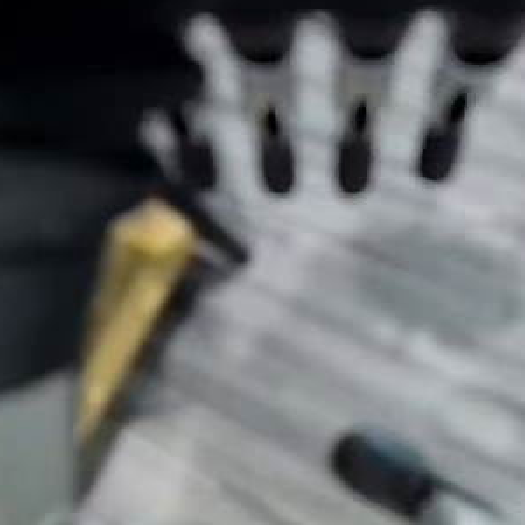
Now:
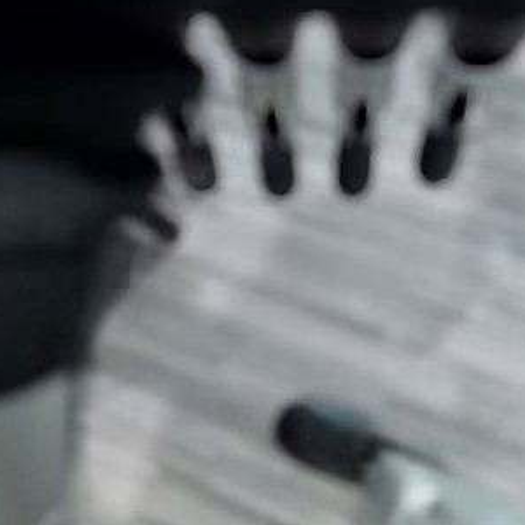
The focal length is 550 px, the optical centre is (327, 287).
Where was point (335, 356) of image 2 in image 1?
[392, 390]
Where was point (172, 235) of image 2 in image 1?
[242, 259]
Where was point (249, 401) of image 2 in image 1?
[307, 427]
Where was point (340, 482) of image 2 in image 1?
[393, 514]
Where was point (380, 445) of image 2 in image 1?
[435, 484]
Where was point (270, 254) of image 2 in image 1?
[335, 286]
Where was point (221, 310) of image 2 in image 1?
[285, 336]
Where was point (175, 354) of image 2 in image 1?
[240, 375]
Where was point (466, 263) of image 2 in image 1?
out of view
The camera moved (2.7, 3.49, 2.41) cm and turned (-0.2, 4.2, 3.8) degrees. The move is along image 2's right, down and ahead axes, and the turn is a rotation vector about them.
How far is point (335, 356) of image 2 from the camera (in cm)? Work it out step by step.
In image 1: (392, 390)
Lens distortion: small
Corrected for the turn = (392, 390) rotated by (0.2, -4.2, -3.8) degrees = (358, 384)
Disparity in y = 384 − 356 = 28 px
Pixels from centre = 384 − 287 = 97 px
Depth = (focal length × move down − pixels from centre × move ahead) ÷ disparity = (550 × 3.49 − 97 × 2.41) ÷ 28 = (1919.5 − 233.77) ÷ 28 = 1685.73 ÷ 28 = 60.2 cm
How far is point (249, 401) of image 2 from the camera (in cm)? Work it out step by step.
In image 1: (307, 427)
Lens distortion: small
Corrected for the turn = (307, 427) rotated by (0.2, -4.2, -3.8) degrees = (276, 428)
Disparity in x = 276 − 249 = 27 px
Pixels from centre = 276 − 327 = -51 px
Depth = (focal length × move right − pixels from centre × move ahead) ÷ disparity = (550 × 2.7 − (-51) × 2.41) ÷ 27 = (1485 − (-122.91)) ÷ 27 = 1607.91 ÷ 27 = 59.6 cm
